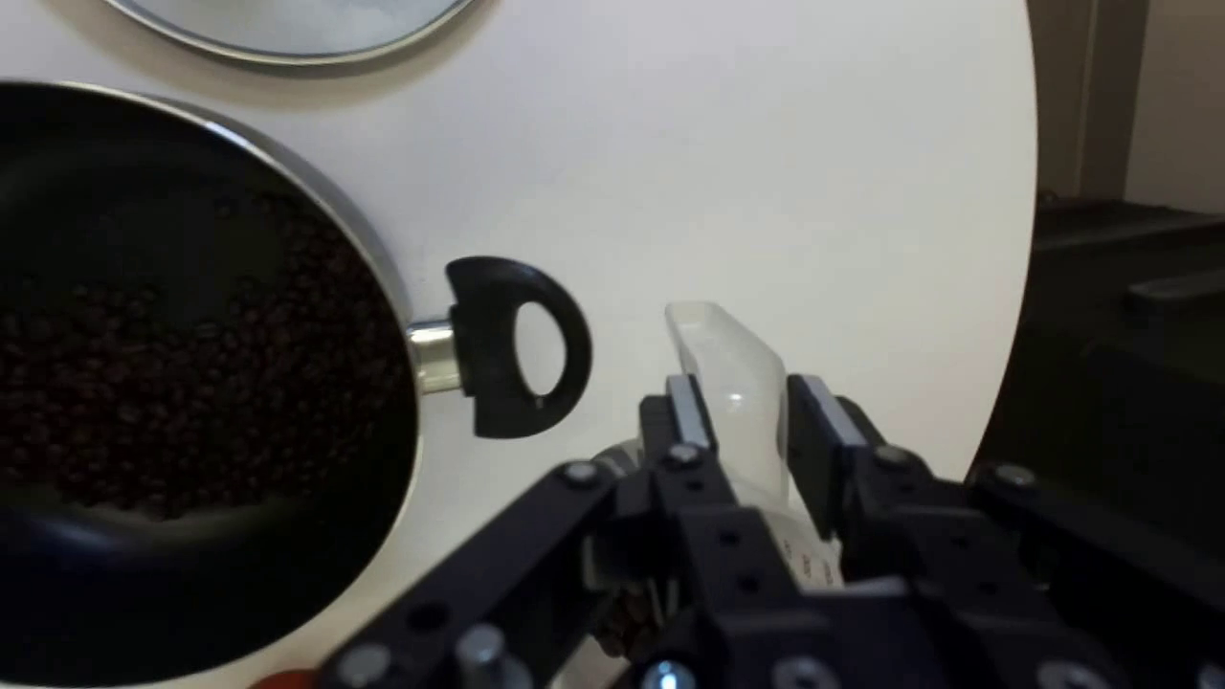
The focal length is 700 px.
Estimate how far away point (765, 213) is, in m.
0.422
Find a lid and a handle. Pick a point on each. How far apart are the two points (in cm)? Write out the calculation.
Lid: pixel (274, 32), depth: about 33.4 cm
Handle: pixel (495, 283), depth: about 28.5 cm
Offset in the image plane: about 16.8 cm
Depth offset = 33.4 - 28.5 = 4.9 cm
Distance = sqrt(offset in the image plane^2 + depth offset^2) = sqrt(16.8^2 + 4.9^2) = 17.5 cm
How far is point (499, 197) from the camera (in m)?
0.382
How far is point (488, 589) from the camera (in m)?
0.094
